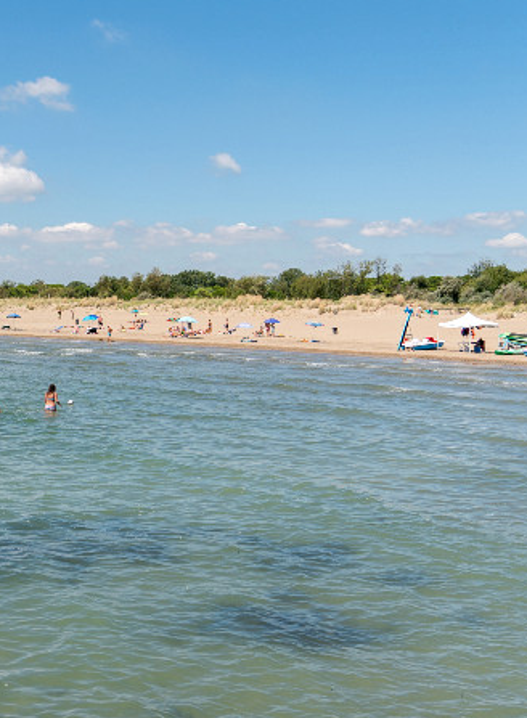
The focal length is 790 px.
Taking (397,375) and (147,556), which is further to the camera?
(397,375)

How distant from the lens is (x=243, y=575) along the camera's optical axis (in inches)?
468

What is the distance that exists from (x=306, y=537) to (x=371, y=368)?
32999mm

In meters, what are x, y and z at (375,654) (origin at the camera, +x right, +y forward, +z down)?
(1.30, 9.33, 3.44)

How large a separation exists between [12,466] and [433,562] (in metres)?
11.6

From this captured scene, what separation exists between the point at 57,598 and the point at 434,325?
5777 cm

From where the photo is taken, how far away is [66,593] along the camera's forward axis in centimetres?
1121

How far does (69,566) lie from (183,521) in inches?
115

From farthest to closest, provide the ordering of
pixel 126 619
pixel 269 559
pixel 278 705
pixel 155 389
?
1. pixel 155 389
2. pixel 269 559
3. pixel 126 619
4. pixel 278 705

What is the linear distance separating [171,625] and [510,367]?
1566 inches

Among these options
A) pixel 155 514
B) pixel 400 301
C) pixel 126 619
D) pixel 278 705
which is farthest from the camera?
pixel 400 301

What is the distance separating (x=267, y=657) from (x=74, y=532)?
232 inches

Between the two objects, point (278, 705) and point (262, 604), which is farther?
point (262, 604)

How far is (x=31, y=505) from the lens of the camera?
15.9 meters

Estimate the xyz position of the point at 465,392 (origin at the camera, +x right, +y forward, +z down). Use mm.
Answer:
(8977, 35027, 1508)

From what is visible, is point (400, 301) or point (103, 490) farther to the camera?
point (400, 301)

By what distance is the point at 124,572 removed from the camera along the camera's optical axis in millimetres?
12076

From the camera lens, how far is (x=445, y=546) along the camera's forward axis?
1321 cm

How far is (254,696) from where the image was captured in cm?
843

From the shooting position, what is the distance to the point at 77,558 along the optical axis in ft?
41.7

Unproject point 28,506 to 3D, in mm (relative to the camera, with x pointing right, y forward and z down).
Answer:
(-4576, 15800, 2874)

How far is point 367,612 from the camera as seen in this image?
34.6 feet

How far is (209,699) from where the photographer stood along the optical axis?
27.5 ft
